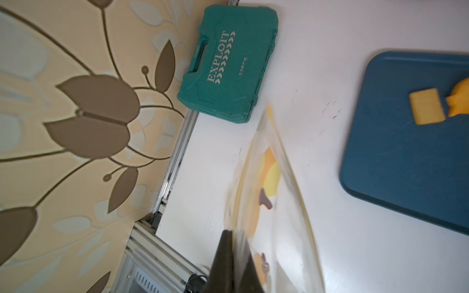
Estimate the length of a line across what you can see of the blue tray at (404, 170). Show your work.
Real size ≈ 27.6 cm
Edges: (404, 51), (404, 213)
Size in pixels = 213 - 51 = 162 px
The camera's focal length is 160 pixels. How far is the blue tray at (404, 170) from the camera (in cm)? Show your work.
Depth = focal length * real size / size in pixels = 160 * 27.6 / 162 = 27.3 cm
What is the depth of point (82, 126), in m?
0.28
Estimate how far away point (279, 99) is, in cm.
37.5
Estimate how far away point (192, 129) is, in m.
0.45
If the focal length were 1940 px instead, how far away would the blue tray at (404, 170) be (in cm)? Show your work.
Depth = focal length * real size / size in pixels = 1940 * 27.6 / 162 = 330.5 cm
